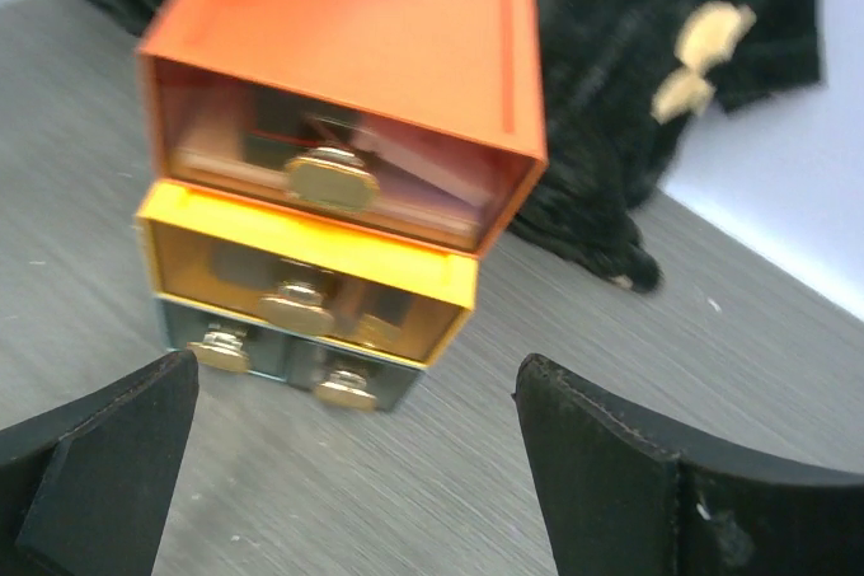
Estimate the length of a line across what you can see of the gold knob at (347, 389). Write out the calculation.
Physical size ~ 3.2 cm
Opposite edges: (320, 384), (371, 394)
Apparent size = sqrt((371 - 320)**2 + (394 - 384)**2) = 52 px
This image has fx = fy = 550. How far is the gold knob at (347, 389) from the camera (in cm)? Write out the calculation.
Depth = focal length * physical size / apparent size = 550 * 3.2 / 52 = 33.8 cm
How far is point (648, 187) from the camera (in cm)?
47.4
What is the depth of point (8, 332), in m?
0.362
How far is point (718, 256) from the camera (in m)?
0.554
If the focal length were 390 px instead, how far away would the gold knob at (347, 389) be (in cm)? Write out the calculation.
Depth = focal length * physical size / apparent size = 390 * 3.2 / 52 = 24.0 cm
